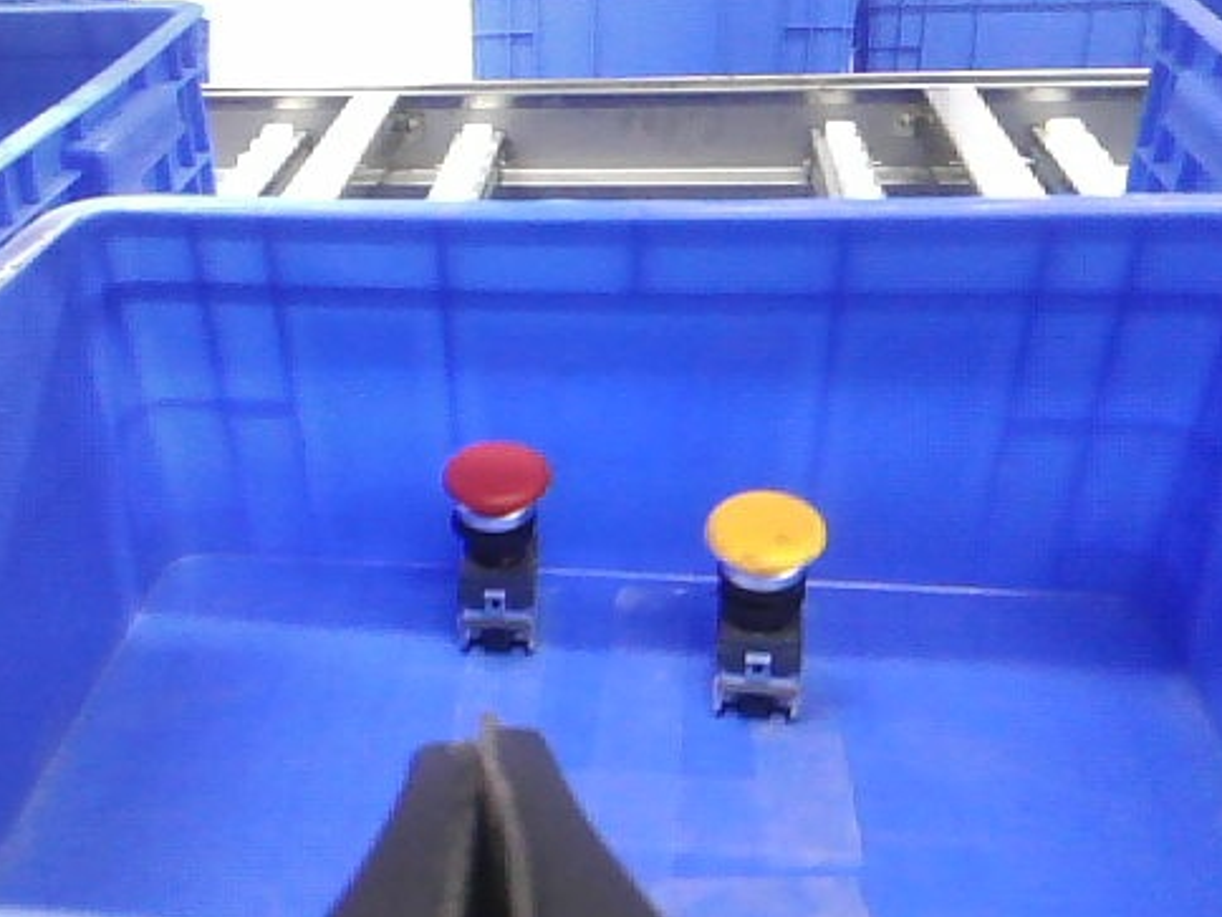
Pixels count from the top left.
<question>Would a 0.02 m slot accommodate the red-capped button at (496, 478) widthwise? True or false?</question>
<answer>false</answer>
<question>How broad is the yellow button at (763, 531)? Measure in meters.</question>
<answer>0.04 m</answer>
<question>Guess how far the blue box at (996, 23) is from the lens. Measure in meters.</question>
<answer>1.12 m</answer>
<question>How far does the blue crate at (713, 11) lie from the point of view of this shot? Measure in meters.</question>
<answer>1.03 m</answer>
